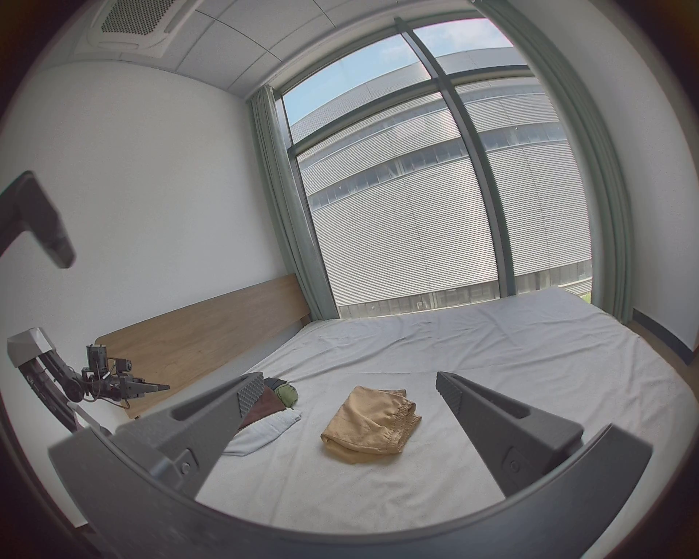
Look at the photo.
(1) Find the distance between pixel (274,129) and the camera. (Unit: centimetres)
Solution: about 139 centimetres
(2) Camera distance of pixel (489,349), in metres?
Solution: about 0.63 metres
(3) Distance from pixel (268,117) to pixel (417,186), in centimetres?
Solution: about 155 centimetres
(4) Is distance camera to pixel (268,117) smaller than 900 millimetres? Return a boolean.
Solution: false
